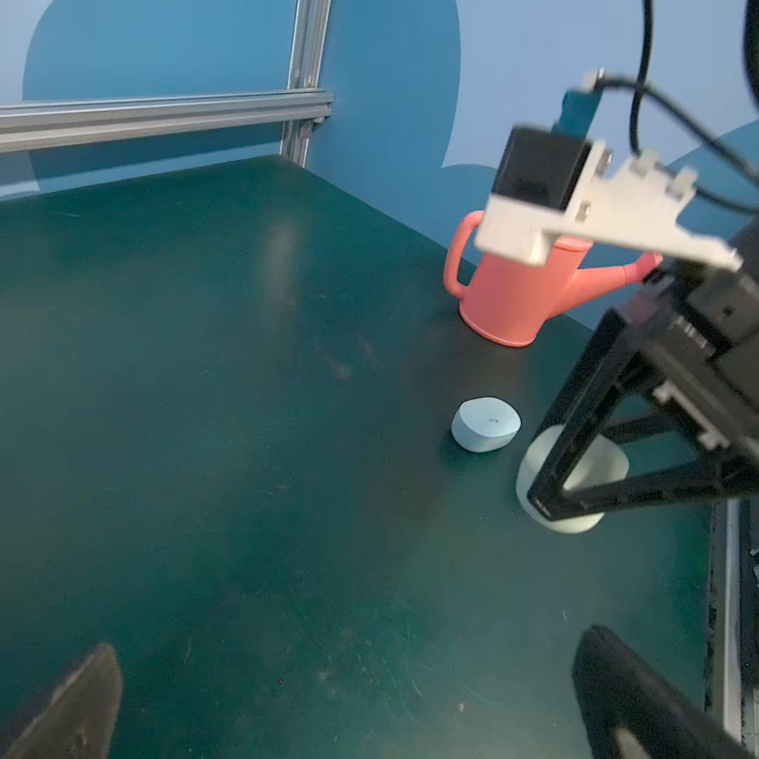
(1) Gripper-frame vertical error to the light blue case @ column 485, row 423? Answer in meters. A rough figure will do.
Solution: down by 0.10 m
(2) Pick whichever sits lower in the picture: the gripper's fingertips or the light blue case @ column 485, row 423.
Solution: the gripper's fingertips
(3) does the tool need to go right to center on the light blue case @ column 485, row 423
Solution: yep
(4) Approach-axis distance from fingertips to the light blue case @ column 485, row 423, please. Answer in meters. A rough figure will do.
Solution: 0.25 m
